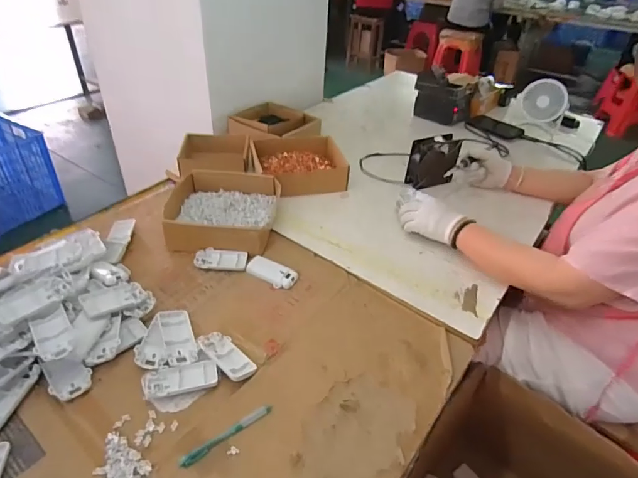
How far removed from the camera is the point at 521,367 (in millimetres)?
780

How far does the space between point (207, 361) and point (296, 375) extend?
0.422ft

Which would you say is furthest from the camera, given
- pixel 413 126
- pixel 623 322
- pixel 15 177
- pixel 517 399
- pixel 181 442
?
pixel 15 177

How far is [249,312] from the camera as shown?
687 mm

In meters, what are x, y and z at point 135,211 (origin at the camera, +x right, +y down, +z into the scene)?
(-0.386, -0.058, 0.867)

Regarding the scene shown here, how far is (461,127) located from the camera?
1.27 metres

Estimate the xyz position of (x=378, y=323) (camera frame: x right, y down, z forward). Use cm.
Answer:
(9.7, 14.0, 69.8)

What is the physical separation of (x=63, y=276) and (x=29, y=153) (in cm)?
151.2

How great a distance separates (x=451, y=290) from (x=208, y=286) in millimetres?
427

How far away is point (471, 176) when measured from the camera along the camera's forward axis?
1.00 meters

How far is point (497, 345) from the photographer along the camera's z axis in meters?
0.79

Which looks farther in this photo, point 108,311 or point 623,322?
point 623,322

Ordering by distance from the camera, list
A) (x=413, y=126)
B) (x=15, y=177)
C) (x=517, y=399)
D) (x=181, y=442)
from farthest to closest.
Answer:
(x=15, y=177), (x=413, y=126), (x=517, y=399), (x=181, y=442)

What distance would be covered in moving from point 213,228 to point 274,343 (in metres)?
0.25

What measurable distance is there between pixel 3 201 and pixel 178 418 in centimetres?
174.4

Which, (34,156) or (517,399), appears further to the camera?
(34,156)

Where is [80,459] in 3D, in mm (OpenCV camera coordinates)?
(-287, 265, 500)

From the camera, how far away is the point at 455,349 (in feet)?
2.17

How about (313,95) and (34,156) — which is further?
(34,156)

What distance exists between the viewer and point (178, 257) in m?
0.77

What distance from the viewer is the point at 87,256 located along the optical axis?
688 mm

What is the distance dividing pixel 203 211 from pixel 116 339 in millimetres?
318

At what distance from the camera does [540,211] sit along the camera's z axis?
0.94 m
